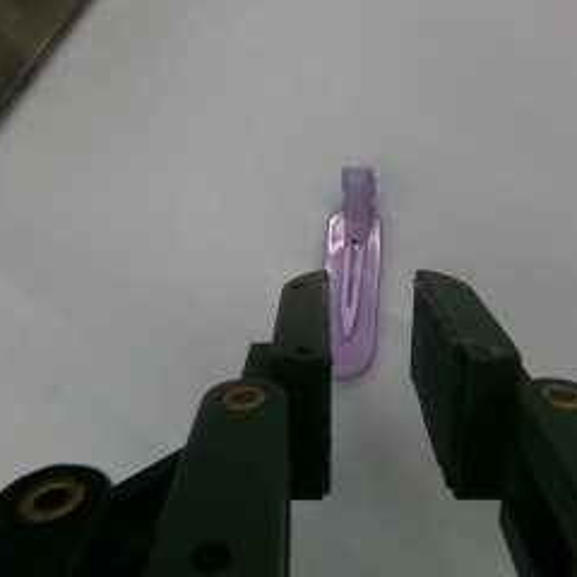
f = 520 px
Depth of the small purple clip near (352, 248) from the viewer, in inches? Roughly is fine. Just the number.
5
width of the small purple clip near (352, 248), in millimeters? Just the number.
13
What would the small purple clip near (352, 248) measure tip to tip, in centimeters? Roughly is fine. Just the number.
5
